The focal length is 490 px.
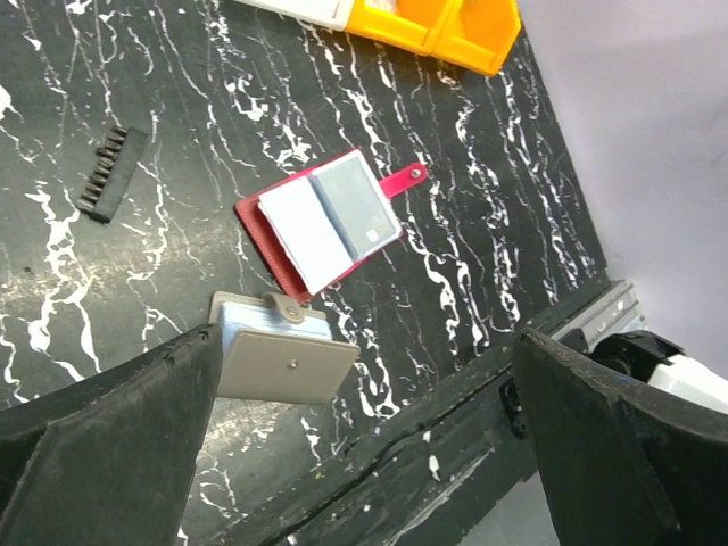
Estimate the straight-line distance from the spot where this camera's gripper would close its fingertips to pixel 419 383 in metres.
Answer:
0.378

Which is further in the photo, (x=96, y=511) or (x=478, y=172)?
(x=478, y=172)

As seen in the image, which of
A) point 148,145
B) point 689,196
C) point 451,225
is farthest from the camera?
point 689,196

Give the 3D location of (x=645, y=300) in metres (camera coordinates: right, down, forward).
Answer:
(0.469, 0.046, 0.803)

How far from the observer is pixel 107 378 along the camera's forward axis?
101mm

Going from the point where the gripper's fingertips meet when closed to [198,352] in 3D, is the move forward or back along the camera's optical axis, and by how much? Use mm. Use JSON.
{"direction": "back", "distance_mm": 18}

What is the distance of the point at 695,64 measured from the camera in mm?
646

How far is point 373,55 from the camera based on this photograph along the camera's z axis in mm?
559

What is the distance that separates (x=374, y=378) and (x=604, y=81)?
1.929 ft

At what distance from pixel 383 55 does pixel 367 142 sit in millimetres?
120

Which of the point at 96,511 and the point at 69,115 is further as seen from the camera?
the point at 69,115

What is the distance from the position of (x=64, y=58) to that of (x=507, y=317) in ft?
1.709

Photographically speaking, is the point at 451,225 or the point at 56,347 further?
the point at 451,225

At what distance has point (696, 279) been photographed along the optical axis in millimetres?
732

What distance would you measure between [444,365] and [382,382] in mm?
87

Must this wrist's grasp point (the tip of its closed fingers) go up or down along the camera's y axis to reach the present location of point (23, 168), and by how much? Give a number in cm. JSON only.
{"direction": "up", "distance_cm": 9.0}

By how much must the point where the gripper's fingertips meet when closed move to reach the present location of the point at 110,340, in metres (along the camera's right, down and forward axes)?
(-0.180, 0.029, 0.201)

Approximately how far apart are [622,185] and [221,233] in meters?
0.641

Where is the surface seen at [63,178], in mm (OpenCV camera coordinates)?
(-213, -67, 350)

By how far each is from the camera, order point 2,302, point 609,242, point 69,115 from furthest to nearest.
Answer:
point 609,242 → point 69,115 → point 2,302

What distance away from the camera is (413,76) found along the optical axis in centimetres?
59.2

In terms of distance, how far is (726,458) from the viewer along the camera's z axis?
0.059 meters

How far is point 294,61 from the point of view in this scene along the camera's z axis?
1.610ft

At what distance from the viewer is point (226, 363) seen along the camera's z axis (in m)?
0.350

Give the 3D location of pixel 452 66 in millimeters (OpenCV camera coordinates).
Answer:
(116, -270, 641)

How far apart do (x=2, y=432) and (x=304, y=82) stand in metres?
0.475

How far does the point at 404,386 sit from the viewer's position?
0.499m
